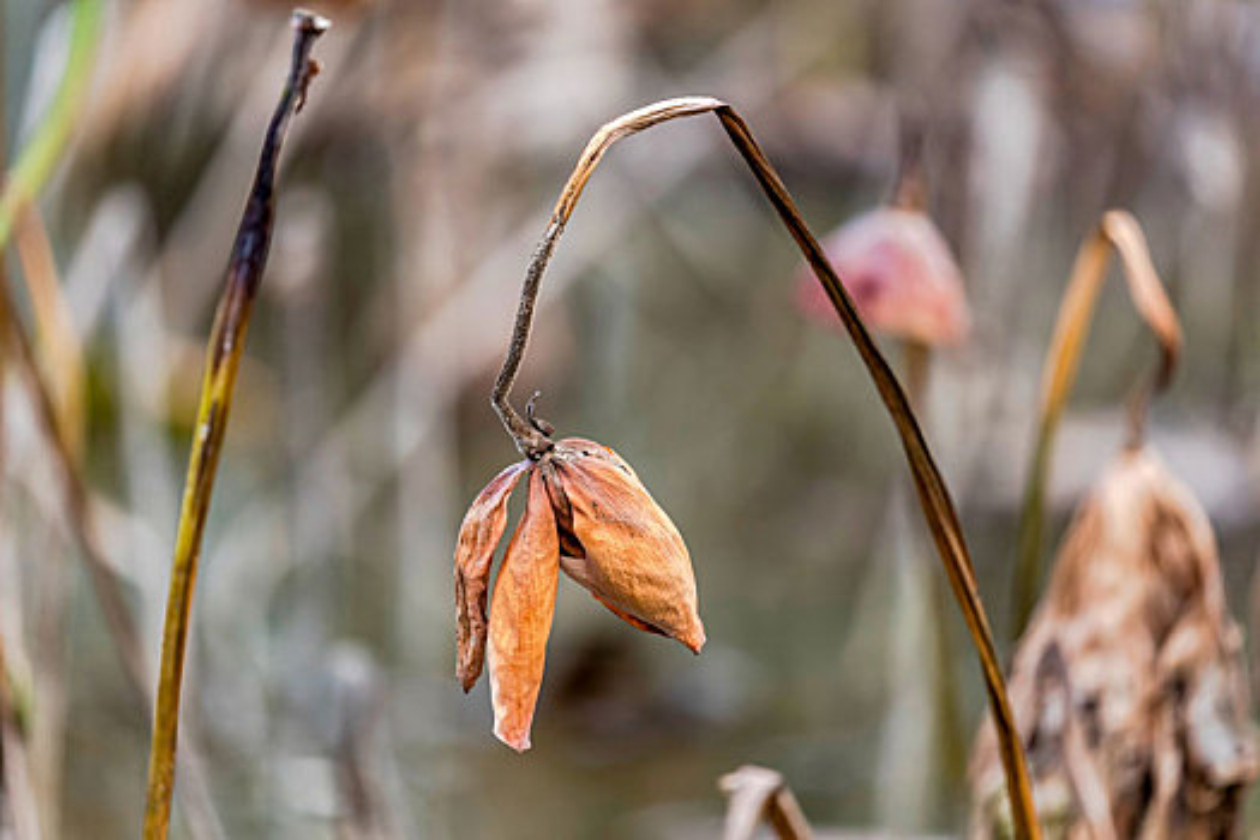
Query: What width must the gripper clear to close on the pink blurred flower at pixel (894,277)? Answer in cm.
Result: 6.4
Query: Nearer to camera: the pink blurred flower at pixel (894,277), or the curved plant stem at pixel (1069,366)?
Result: curved plant stem
